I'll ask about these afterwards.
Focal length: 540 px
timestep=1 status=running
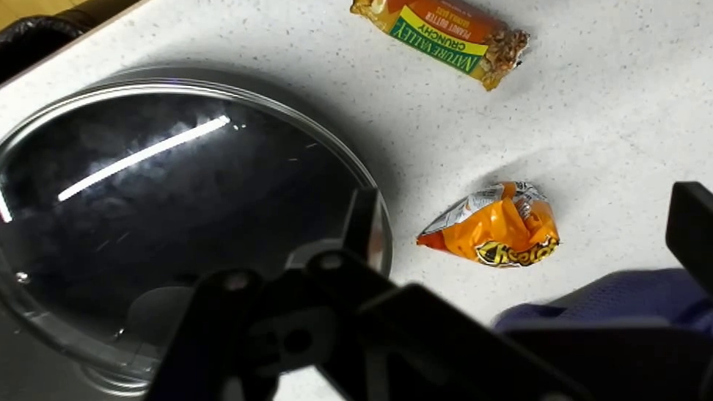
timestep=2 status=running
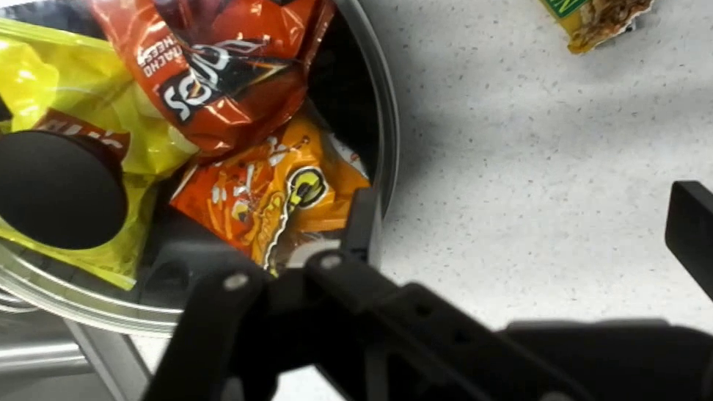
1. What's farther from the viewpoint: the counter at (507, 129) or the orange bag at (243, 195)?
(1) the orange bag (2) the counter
2
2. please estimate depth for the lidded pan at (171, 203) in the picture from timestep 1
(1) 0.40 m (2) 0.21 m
1
